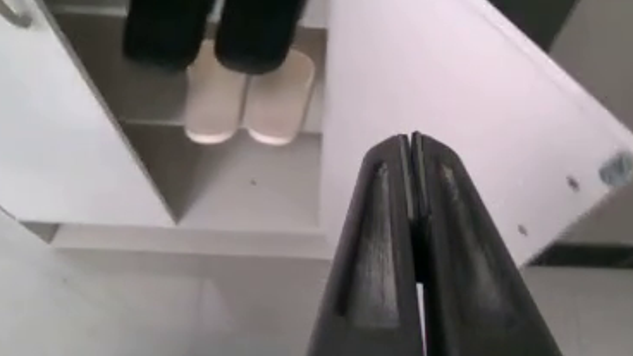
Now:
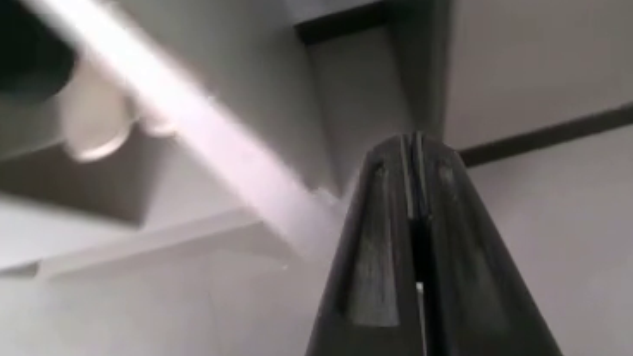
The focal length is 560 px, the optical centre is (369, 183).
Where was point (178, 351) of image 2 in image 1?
[152, 346]
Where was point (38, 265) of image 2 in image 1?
[57, 231]
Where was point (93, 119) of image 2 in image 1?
[212, 116]
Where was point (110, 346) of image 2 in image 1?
[92, 324]
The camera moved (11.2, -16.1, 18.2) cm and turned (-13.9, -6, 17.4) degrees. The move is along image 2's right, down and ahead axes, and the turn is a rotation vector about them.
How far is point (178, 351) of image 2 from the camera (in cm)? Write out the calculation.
In image 1: (152, 346)
Lens distortion: small
Without the rotation = (152, 346) rotated by (13.9, 6, -17.4) degrees = (259, 249)
Disparity in y = 249 - 351 = -102 px
Pixels from centre = 249 - 183 = 66 px
Depth = (focal length × move down - pixels from centre × move ahead) / disparity = (560 × (-16.1) - 66 × 18.2) / (-102) = (-9016 - 1201.2) / (-102) = -10217.2 / (-102) = 100.2 cm
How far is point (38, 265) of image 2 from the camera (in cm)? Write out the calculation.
In image 1: (57, 231)
Lens distortion: small
Without the rotation = (57, 231) rotated by (13.9, 6, -17.4) degrees = (139, 175)
Disparity in x = 139 - 38 = 101 px
Pixels from centre = 139 - 369 = -230 px
Depth = (focal length × move right - pixels from centre × move ahead) / disparity = (560 × 11.2 - (-230) × 18.2) / 101 = (6272 - (-4186)) / 101 = 10458 / 101 = 103.5 cm
